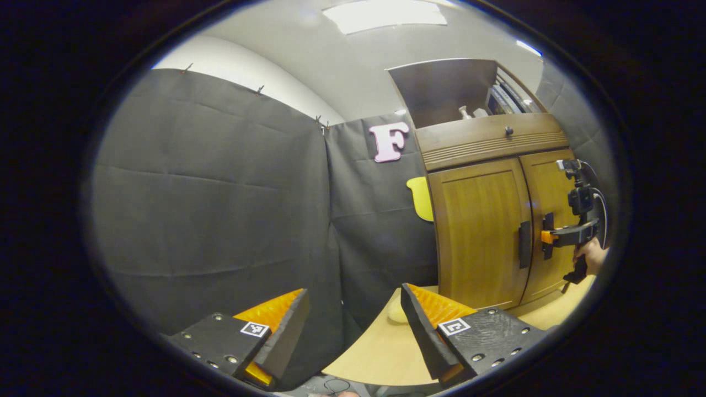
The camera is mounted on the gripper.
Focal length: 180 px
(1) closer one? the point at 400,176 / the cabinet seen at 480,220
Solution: Going with the cabinet seen at 480,220.
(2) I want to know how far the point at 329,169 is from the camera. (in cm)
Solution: I'd say 127.8 cm.
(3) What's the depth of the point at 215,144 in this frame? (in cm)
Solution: 56.1 cm, roughly.
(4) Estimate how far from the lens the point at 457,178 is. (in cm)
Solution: About 42.1 cm from the camera.
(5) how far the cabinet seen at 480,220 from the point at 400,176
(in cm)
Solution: It's about 77.0 cm.
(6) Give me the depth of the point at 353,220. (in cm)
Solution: It's about 113.8 cm away.
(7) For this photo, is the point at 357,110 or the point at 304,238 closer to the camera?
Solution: That's the point at 304,238.
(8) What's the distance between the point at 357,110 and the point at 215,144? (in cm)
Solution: I get 275.9 cm.
